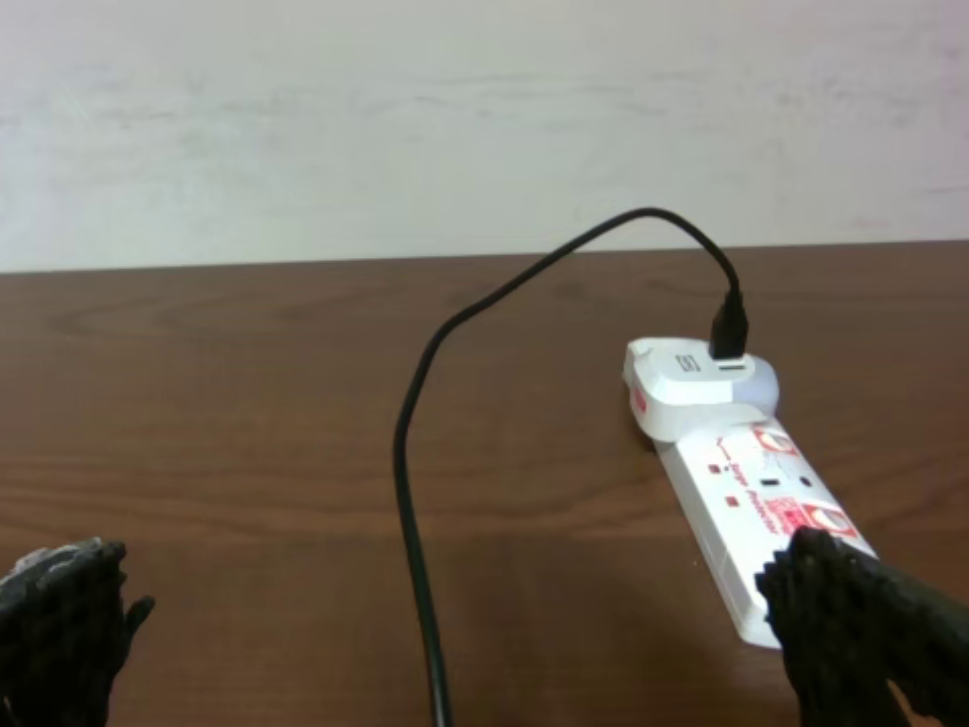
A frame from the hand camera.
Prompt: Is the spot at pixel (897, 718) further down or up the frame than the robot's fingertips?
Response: down

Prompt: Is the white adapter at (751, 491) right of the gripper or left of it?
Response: right

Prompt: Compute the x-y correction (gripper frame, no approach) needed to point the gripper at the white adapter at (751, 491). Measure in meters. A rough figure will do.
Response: right by 0.14 meters; down by 0.11 meters

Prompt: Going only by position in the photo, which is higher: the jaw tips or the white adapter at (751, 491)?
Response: the white adapter at (751, 491)

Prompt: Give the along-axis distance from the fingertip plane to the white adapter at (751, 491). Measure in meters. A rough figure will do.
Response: approximately 0.17 meters

